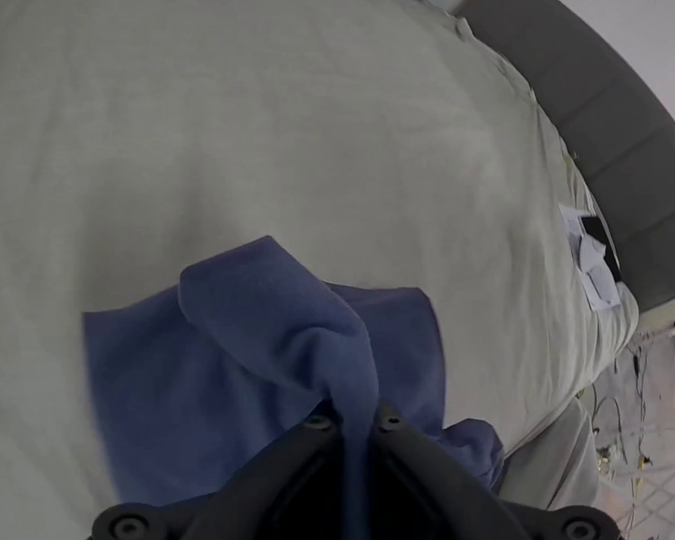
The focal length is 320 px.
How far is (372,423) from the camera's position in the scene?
92mm

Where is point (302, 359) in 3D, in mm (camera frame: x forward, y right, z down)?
(119, -14, 35)

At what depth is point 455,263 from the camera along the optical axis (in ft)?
1.045

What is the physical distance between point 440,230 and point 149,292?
11.16 inches

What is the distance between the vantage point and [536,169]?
1.581 feet

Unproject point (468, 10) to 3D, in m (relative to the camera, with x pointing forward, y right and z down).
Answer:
(0.756, 0.427, -0.883)

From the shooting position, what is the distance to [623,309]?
0.457m

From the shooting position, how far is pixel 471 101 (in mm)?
487

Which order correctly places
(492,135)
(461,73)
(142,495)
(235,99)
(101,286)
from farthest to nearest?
(461,73)
(492,135)
(235,99)
(101,286)
(142,495)

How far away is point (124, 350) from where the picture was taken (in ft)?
0.516

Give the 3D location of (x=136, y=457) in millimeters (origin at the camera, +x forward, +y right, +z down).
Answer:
(139, -119, 109)

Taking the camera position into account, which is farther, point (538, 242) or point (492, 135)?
point (492, 135)

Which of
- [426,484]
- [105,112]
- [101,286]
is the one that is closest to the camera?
[426,484]

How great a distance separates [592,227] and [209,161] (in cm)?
67.9

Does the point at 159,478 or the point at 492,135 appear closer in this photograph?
the point at 159,478

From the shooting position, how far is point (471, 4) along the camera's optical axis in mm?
738

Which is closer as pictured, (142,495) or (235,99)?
(142,495)

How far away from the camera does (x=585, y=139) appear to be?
21.04 inches

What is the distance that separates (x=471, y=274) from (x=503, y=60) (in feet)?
2.430

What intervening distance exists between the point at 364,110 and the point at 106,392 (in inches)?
14.93

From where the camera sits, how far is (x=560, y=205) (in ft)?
1.594

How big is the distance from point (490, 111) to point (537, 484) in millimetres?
624

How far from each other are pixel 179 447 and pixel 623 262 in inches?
31.00
